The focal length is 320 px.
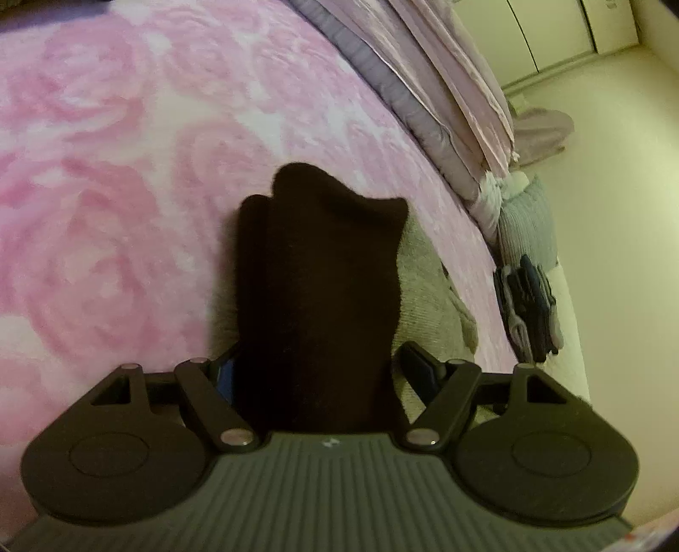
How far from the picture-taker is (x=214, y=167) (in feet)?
0.558

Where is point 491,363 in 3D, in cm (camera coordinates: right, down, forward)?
(33.0, 19.0, 57.6)

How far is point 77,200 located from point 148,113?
0.241 ft

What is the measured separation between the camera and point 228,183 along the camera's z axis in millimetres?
175

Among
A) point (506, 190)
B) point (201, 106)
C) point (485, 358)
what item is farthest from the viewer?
point (506, 190)

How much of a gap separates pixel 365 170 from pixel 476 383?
0.322m

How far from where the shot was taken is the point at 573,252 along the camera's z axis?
1.267 meters

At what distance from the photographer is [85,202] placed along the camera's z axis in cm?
9.9

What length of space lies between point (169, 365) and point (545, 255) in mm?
1337

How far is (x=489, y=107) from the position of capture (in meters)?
0.571

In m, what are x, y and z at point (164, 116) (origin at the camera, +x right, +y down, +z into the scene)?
(-0.095, -0.089, 0.148)

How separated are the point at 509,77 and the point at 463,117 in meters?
1.905

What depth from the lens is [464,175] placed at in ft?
2.445

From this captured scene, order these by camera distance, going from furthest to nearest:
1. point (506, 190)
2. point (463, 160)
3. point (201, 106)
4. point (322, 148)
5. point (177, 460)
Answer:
point (506, 190) → point (463, 160) → point (322, 148) → point (201, 106) → point (177, 460)

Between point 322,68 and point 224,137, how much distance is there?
28.8cm

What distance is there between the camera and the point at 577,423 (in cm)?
5.2

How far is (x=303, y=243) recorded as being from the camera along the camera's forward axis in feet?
0.435

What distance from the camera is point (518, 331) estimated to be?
844 millimetres

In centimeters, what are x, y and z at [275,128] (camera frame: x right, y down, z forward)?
(-4.5, -11.7, 23.9)

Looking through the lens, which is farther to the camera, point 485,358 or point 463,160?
point 463,160

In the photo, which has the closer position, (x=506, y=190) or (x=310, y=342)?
(x=310, y=342)

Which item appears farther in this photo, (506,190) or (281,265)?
(506,190)

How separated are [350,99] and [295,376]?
43.4 centimetres
